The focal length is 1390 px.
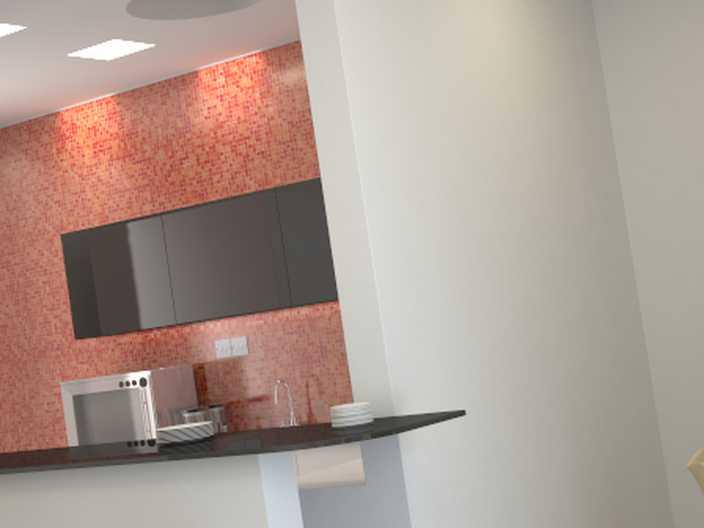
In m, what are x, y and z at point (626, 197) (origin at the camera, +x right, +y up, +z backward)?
(1.32, 0.32, -6.97)

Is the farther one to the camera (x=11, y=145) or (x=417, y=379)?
(x=11, y=145)

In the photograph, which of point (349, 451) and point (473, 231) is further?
point (349, 451)

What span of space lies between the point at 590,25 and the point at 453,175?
186 cm

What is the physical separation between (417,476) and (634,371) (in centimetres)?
219

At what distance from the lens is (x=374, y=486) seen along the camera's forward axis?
4.87m

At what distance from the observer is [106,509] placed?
4.69 metres

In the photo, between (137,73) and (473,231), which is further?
(137,73)

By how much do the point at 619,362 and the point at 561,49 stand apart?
1474 mm

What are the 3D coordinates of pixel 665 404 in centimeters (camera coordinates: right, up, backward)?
(150, -68, -691)

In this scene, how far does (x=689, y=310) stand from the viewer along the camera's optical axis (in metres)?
6.84

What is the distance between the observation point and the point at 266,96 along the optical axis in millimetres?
8036

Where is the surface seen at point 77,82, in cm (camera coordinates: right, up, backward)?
(-162, 108, -813)

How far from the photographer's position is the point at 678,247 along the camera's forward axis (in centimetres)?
686

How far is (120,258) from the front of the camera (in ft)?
26.9

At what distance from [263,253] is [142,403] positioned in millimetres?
1162

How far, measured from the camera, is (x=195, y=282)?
26.0ft

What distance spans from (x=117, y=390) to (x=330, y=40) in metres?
3.77

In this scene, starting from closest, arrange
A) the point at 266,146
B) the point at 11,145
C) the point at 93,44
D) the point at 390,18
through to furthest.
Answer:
the point at 390,18
the point at 93,44
the point at 266,146
the point at 11,145

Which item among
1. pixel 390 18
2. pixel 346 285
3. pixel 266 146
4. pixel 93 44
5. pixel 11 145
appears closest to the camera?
pixel 346 285

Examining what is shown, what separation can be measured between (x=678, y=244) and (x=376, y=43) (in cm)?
239

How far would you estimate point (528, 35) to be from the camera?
20.7 feet

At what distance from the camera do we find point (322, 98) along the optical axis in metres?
4.92
